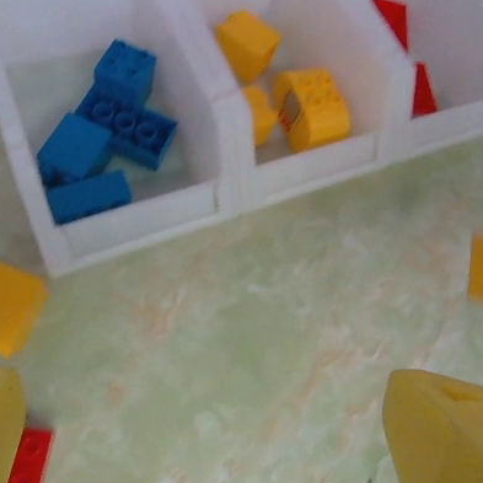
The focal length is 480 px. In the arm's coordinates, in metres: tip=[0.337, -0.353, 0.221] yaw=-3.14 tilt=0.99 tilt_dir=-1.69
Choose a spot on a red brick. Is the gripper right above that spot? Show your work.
Red brick: pixel (28, 461)
Spot straight below the gripper: (136, 422)
Offset right in the picture ≈ -0.053 m
Offset up in the picture ≈ -0.021 m
Picture right, in the arm's axes = (cos(yaw), sin(yaw)) = (cos(-3.14), sin(-3.14)) = (-1.000, -0.002)
Picture up, in the arm's axes = (-sin(yaw), cos(yaw)) = (0.002, -1.000)
Move = offset right × picture right + offset up × picture up = -0.053 × (-1.000, -0.002) + (-0.021) × (0.002, -1.000) = (0.053, 0.021) m
New position = tip + move = (0.337, -0.353) + (0.053, 0.021) = (0.390, -0.332) m
Length of the move = √(0.053² + 0.021²) = 0.057 m
Lined up (within 0.02 m)? 0.057 ≥ 0.02, so no
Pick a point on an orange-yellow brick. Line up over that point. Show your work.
Orange-yellow brick: pixel (3, 305)
Spot straight below the gripper: (136, 422)
Offset right in the picture ≈ -0.077 m
Offset up in the picture ≈ 0.053 m
Picture right, in the arm's axes = (cos(yaw), sin(yaw)) = (cos(-3.14), sin(-3.14)) = (-1.000, -0.002)
Picture up, in the arm's axes = (-sin(yaw), cos(yaw)) = (0.002, -1.000)
Move = offset right × picture right + offset up × picture up = -0.077 × (-1.000, -0.002) + 0.053 × (0.002, -1.000) = (0.077, -0.053) m
New position = tip + move = (0.337, -0.353) + (0.077, -0.053) = (0.414, -0.406) m
Length of the move = √(0.077² + (-0.053)²) = 0.093 m
Lined up before the move (within 0.02 m)? 0.093 ≥ 0.02, so no
